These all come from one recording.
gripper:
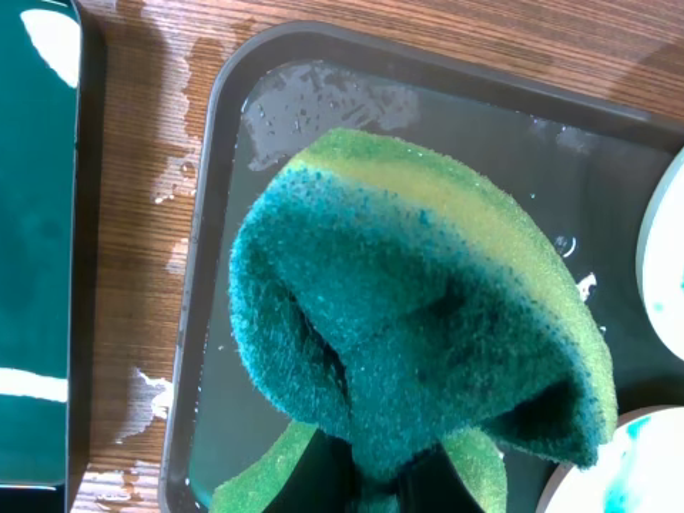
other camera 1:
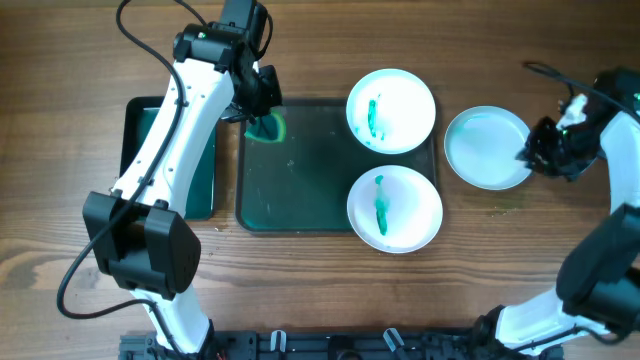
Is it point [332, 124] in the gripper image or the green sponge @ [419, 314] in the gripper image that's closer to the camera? Going with the green sponge @ [419, 314] in the gripper image.
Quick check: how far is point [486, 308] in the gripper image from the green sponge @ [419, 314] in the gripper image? I'd say 0.010 metres.
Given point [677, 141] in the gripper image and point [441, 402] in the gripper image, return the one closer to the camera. Point [441, 402] in the gripper image is closest.
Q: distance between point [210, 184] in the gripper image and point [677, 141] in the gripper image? I get 0.255 metres.
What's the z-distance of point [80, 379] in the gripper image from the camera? Around 0.247 metres.
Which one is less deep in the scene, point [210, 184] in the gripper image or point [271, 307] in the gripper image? Point [271, 307] in the gripper image is nearer.
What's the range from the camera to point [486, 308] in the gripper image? I'd estimate 0.068 metres.
